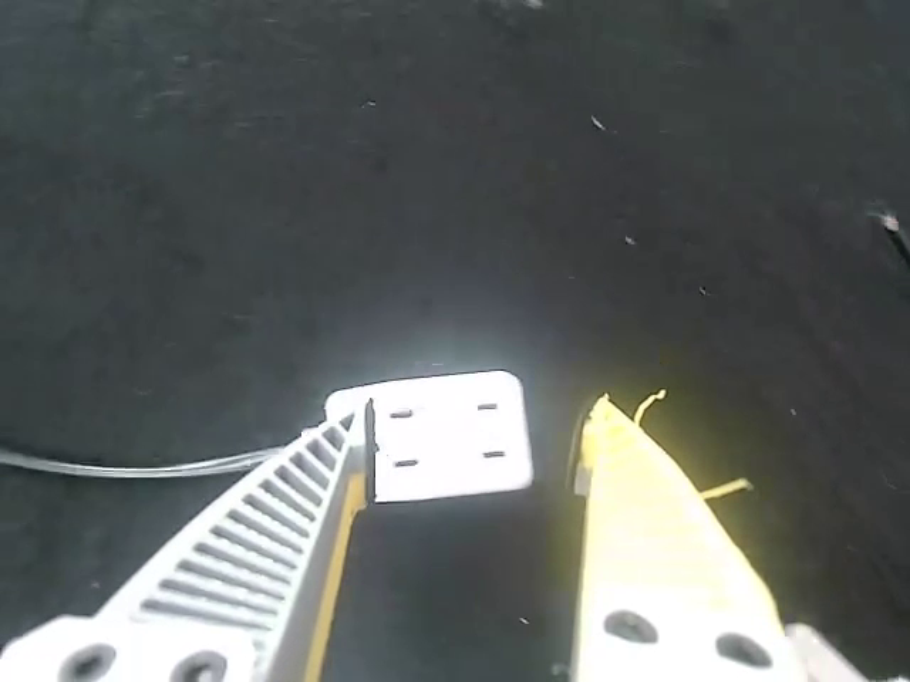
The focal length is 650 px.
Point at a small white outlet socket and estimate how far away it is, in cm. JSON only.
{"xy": [444, 435], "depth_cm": 16.5}
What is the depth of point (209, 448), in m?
0.177
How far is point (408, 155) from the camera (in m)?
0.210
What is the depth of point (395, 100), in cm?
21.5
